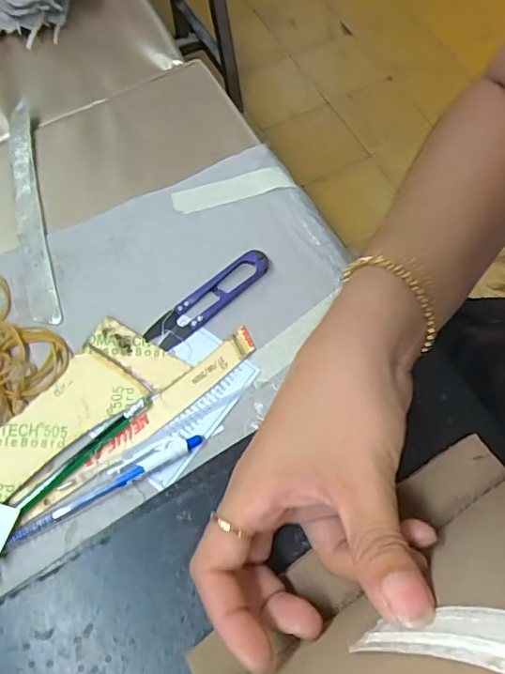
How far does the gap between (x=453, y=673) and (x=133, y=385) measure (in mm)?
234

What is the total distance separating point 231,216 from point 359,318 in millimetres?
193

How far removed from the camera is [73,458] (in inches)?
12.29

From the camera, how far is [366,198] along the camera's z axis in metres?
1.257

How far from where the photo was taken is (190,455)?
1.030 feet

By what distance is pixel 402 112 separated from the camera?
1381 mm

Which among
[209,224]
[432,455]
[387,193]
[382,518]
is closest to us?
[382,518]

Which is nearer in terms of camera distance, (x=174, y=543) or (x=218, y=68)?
(x=174, y=543)

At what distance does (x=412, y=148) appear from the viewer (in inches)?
52.13

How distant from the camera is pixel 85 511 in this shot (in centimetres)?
30.4

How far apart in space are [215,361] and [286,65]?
1.346 metres

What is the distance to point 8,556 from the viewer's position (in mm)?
292

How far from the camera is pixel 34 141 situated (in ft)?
1.314

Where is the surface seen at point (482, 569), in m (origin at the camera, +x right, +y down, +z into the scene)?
(0.077, 0.078, 0.177)

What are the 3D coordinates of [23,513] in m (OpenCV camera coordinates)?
(-0.129, 0.099, 0.297)

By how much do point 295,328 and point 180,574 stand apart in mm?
166

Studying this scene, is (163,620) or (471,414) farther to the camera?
(471,414)

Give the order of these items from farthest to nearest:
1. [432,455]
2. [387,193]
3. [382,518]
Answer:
[387,193]
[432,455]
[382,518]

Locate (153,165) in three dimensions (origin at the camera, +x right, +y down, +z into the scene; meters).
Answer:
(-0.076, -0.131, 0.403)

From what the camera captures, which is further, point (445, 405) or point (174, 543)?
point (445, 405)

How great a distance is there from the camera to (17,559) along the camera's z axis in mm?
292

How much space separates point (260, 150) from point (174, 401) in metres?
0.199

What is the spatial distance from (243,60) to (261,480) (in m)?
1.476
